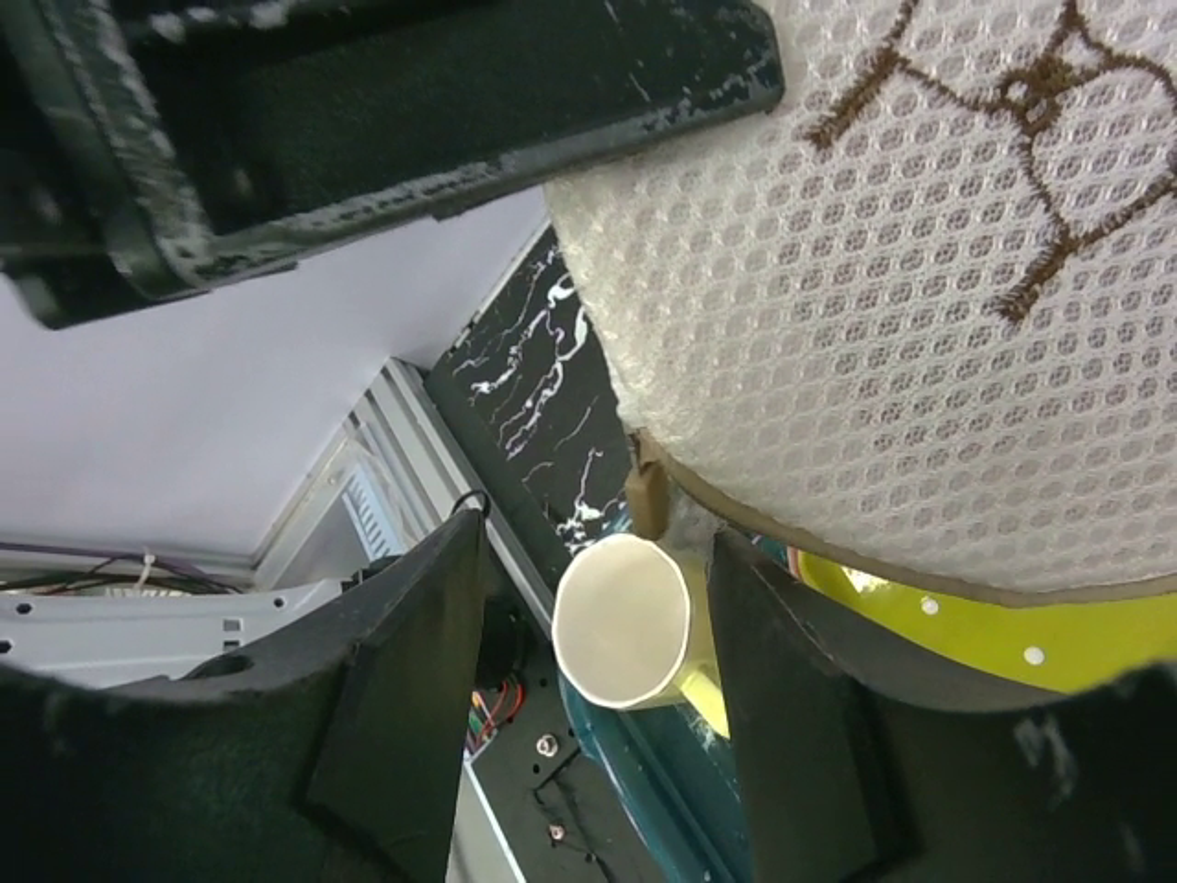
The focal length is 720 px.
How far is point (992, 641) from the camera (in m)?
0.33
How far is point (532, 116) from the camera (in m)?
0.09
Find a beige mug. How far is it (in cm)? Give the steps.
Position in the image: (631, 624)
Endpoints: (632, 708), (670, 554)
Apparent size = √((670 − 632)² + (708 − 554)²) = 159 px
Real size ≈ 7.2 cm
Distance = focal length × real size / apparent size = 720 × 7.2 / 159 = 32.6 cm
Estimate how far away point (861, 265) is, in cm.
10.3
